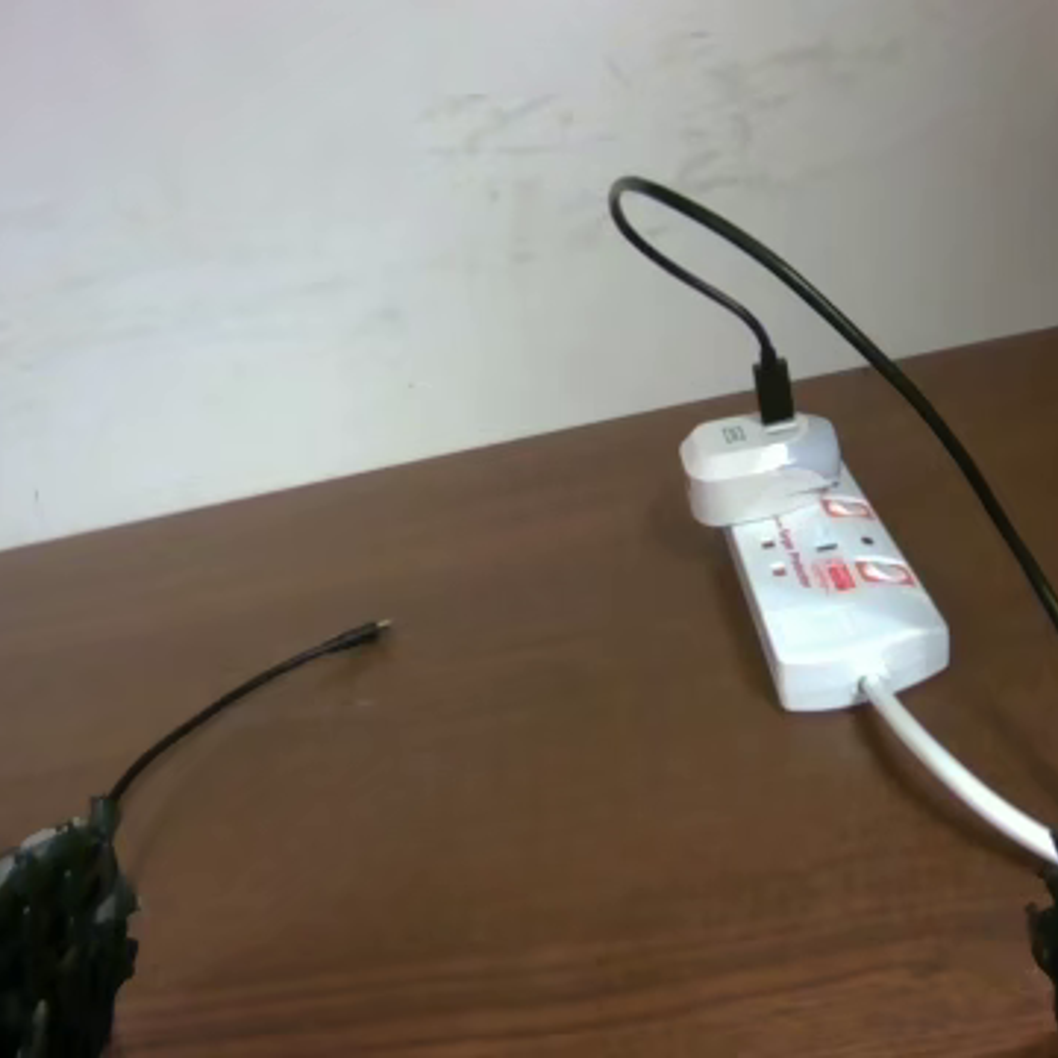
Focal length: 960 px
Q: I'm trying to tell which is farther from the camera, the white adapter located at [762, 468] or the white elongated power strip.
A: the white adapter
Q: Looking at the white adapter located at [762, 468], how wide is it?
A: 0.046 metres
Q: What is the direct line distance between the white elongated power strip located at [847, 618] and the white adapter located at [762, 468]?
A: 0.089 metres
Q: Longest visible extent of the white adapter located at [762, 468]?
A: 0.069 metres
